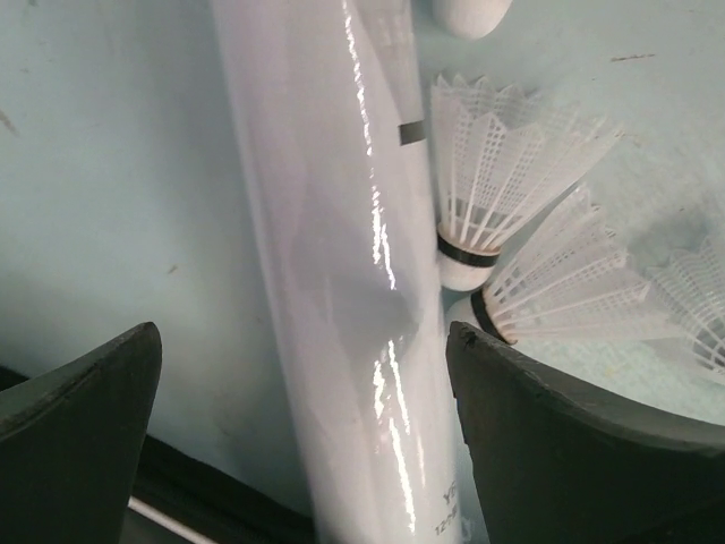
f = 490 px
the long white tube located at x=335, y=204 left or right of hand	Right
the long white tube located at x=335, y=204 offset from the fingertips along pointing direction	1.3 in
